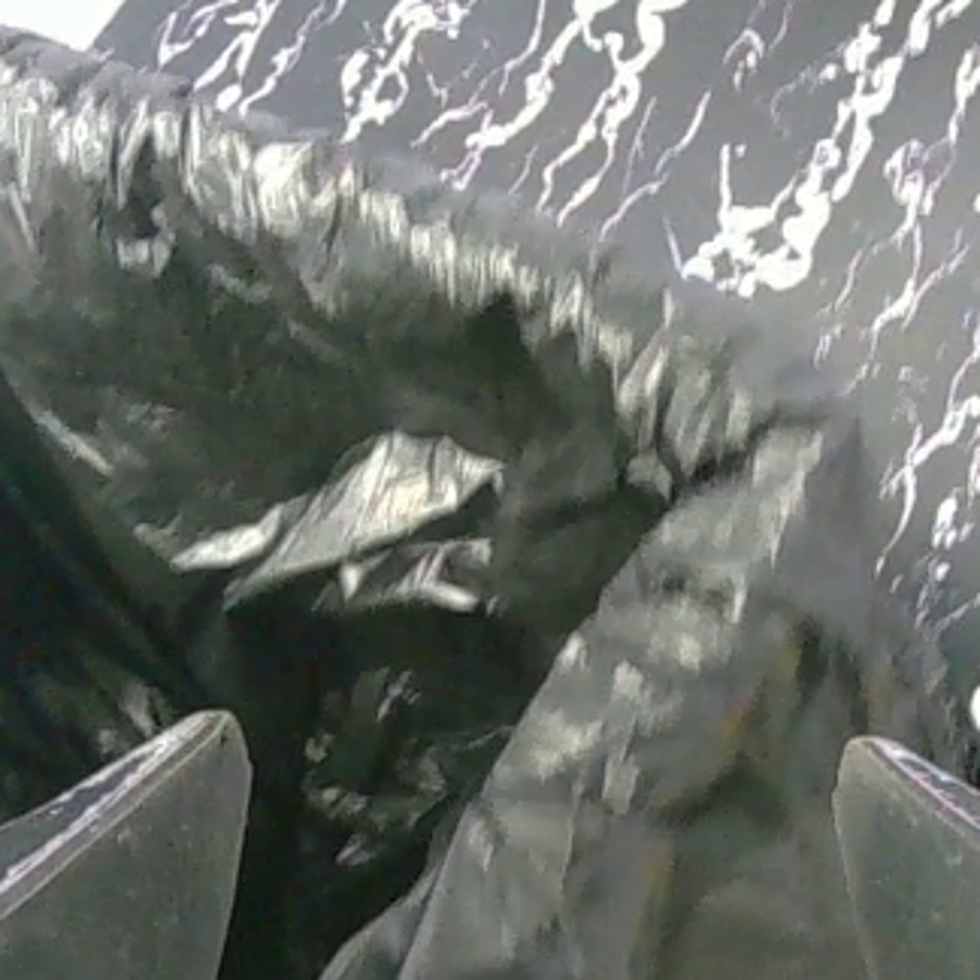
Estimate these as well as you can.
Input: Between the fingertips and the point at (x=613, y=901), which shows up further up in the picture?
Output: the fingertips
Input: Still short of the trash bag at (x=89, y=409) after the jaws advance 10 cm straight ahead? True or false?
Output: true
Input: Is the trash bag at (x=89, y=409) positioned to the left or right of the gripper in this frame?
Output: left
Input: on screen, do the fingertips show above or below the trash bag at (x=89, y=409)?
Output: below
